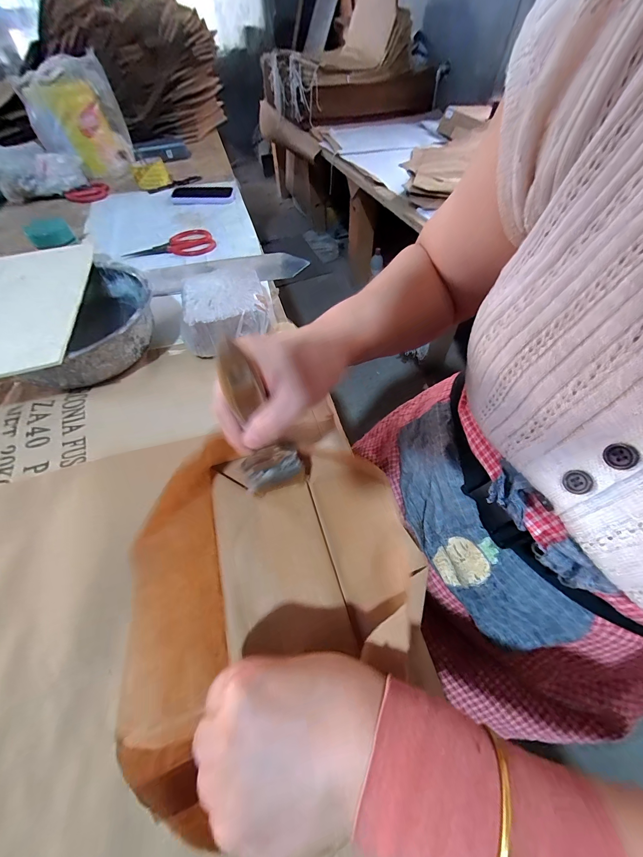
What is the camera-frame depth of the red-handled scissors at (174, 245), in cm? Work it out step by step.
Opposite edges: (130, 252), (212, 251)
Physical span across the view ≈ 17.3 cm
Apparent span = √((212 − 130)² + (252 − 251)²) = 82 px
Focal length ≈ 300 px
Distance = focal length × physical span ÷ apparent span = 300 × 17.3 ÷ 82 = 63.3 cm
